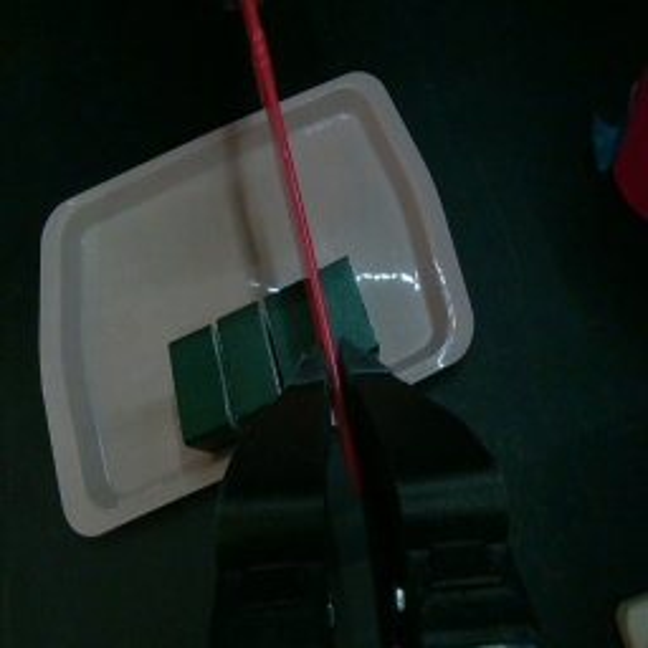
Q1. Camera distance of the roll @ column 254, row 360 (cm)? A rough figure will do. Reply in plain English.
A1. From where the picture was taken, the roll @ column 254, row 360 is about 18 centimetres away.

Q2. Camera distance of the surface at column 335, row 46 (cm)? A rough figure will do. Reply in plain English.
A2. From where the picture was taken, the surface at column 335, row 46 is about 27 centimetres away.

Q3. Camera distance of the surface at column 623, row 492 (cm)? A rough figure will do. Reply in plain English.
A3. From where the picture was taken, the surface at column 623, row 492 is about 18 centimetres away.

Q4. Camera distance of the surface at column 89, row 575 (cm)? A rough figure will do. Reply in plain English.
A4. From where the picture was taken, the surface at column 89, row 575 is about 20 centimetres away.

